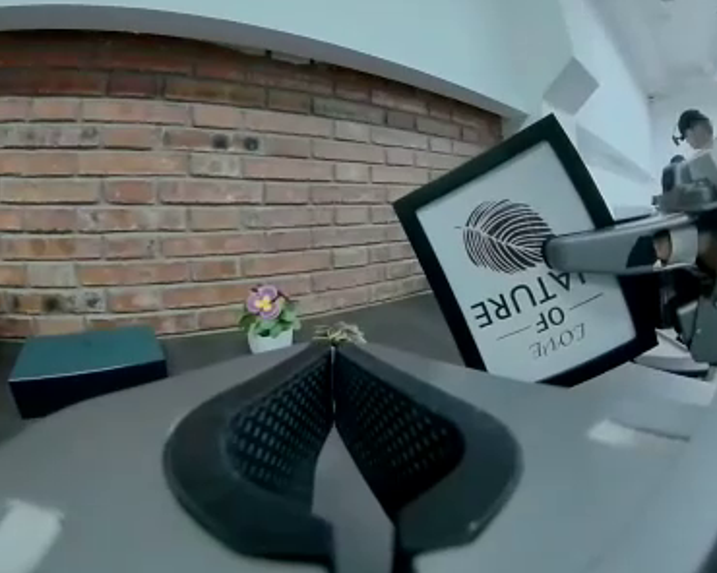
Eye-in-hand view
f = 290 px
Point (84, 51) or point (543, 275), farther from camera? Tell me briefly. -> Probably point (84, 51).
Distance from point (349, 8) to point (119, 57)? Tell me briefly. -> Approximately 0.531 m.
distance from camera to point (119, 57)? Tell me briefly. -> About 0.357 m from the camera.
Which is the closer of the two, point (351, 2) or point (516, 388)? Tell me briefly. -> Looks like point (516, 388).
Who's closer to the camera, point (355, 248) or point (349, 8)? Tell me briefly. -> Point (349, 8), by the look of it.
How far apart are point (355, 248) and point (543, 275) in real space, point to point? Answer in a sentence. -> It comes to 0.610 m.
